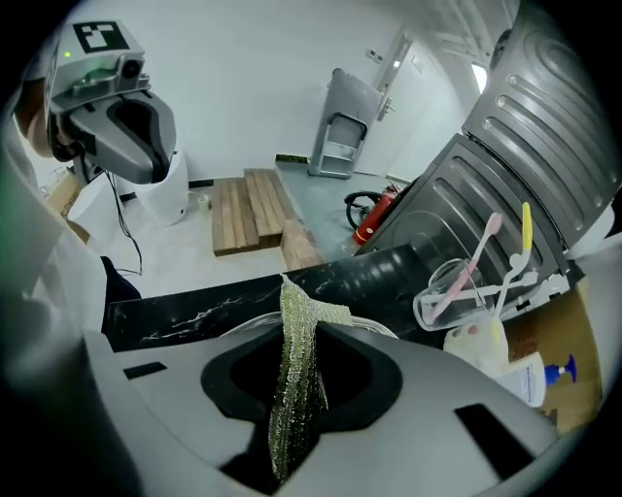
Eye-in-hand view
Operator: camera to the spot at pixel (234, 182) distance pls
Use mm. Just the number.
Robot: 1428
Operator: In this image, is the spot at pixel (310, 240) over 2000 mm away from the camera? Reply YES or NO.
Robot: NO.
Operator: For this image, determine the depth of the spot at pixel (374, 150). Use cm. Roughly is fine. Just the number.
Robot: 180
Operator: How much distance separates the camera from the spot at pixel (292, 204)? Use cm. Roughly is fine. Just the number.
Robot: 130
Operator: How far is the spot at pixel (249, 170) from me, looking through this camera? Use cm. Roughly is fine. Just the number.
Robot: 150
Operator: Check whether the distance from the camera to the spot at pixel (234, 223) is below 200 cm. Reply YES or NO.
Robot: YES.
